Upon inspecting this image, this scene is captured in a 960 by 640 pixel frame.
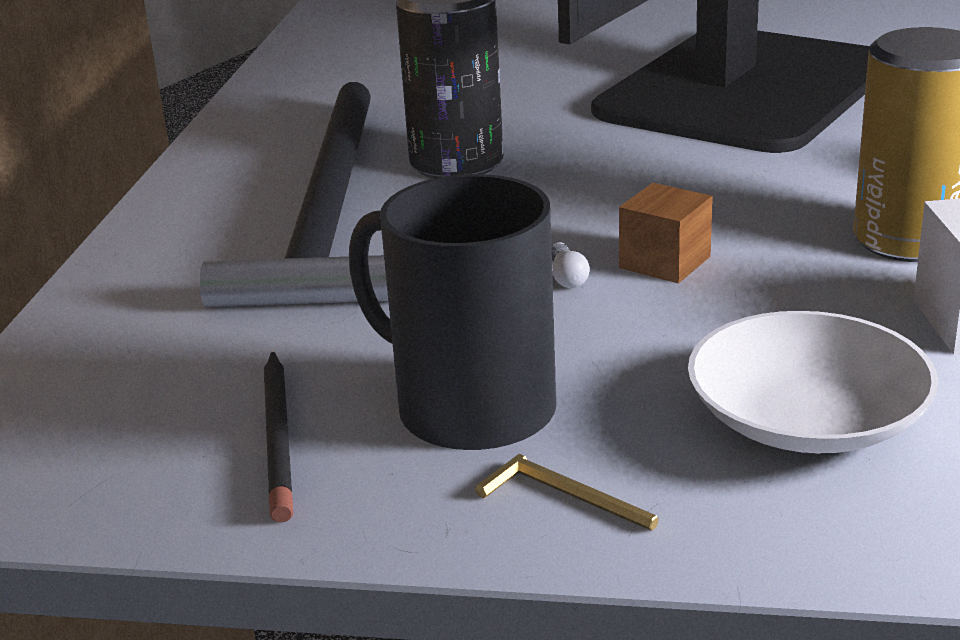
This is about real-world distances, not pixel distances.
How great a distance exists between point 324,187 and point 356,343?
0.529 feet

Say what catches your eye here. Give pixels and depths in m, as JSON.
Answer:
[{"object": "hex key", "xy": [567, 488], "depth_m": 0.627}, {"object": "bulb", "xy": [568, 266], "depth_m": 0.790}]

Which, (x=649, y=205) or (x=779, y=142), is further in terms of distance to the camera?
(x=779, y=142)

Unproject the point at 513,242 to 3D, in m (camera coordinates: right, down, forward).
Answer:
(0.015, -0.034, 0.618)

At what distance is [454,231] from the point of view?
0.692 m

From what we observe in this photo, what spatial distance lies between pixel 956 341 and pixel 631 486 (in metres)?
0.204

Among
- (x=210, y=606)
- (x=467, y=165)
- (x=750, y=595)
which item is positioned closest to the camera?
(x=750, y=595)

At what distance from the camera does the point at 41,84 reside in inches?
46.99

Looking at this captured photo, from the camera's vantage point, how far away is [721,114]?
3.282 feet

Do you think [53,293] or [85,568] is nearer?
[85,568]

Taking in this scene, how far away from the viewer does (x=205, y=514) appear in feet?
2.074

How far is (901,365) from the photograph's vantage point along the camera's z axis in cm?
67.9

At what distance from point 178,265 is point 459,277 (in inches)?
11.63

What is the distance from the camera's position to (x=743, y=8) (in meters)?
1.042

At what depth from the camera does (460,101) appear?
0.917 m

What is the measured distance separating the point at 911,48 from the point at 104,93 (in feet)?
2.667

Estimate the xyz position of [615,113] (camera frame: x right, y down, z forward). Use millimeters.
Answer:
(99, -151, 1016)

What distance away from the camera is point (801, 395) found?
2.245 feet
